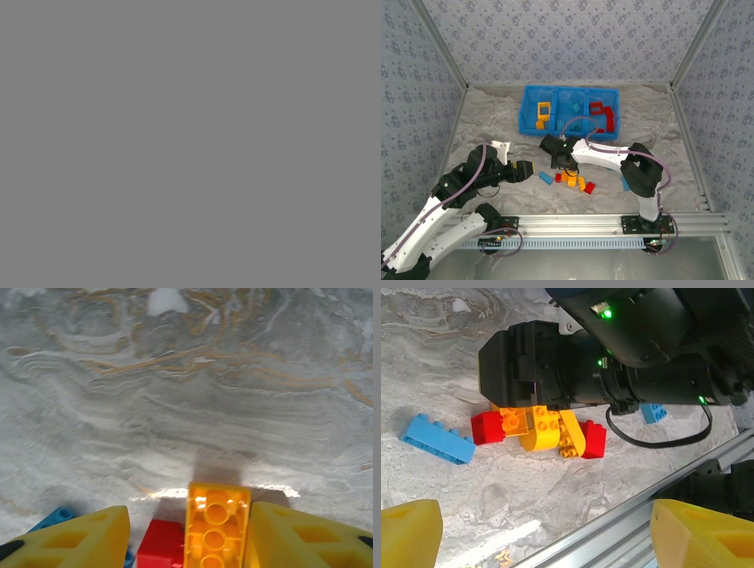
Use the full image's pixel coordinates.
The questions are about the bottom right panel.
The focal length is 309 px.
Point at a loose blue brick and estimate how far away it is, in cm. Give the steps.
Pixel: (436, 439)
Endpoints: (408, 425), (473, 454)
Span in the image = √((473 − 408)² + (454 − 425)²) = 71 px
True span ≈ 6.3 cm
Depth = focal length × true span / span in the image = 309 × 6.3 / 71 = 27.4 cm
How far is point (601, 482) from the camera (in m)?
0.417
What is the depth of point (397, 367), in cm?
30.0
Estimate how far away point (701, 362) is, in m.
0.154
